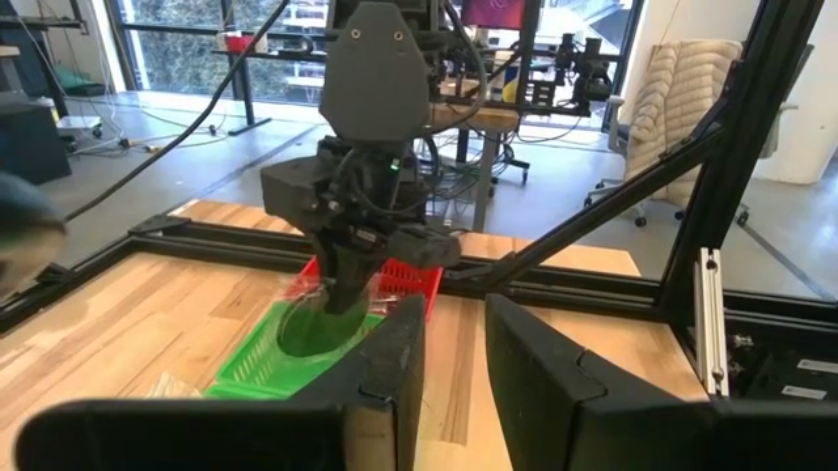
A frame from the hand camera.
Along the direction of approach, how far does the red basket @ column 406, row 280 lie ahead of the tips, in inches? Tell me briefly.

14.7 inches forward.

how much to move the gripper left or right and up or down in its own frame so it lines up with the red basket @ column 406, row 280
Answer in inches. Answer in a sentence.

It's 1.2 inches left and 6.6 inches down in the gripper's frame.

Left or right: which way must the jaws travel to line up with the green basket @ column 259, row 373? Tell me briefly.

Hmm, left.

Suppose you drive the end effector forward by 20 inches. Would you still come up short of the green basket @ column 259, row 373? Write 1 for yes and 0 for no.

0

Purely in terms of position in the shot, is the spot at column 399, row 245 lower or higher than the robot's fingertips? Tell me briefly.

In the shot, the spot at column 399, row 245 appears higher than the robot's fingertips.

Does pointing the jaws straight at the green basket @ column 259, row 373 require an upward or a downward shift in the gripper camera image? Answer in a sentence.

I'd say down.

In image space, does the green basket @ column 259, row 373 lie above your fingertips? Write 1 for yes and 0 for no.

0.

